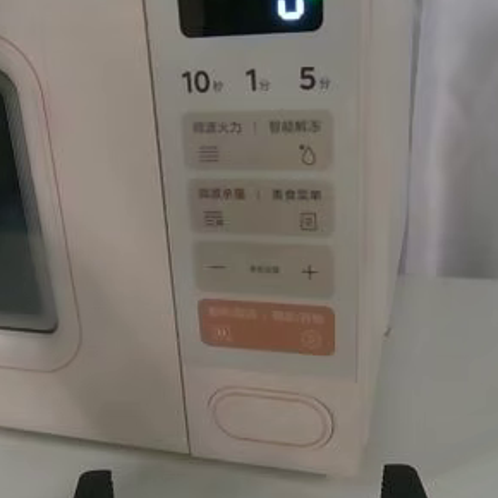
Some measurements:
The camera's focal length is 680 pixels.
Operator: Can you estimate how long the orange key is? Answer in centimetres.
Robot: Around 5.8 centimeters.
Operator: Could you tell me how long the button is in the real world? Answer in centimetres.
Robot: Around 5.6 centimeters.
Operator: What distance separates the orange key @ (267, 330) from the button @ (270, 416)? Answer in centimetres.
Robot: Around 4.4 centimeters.
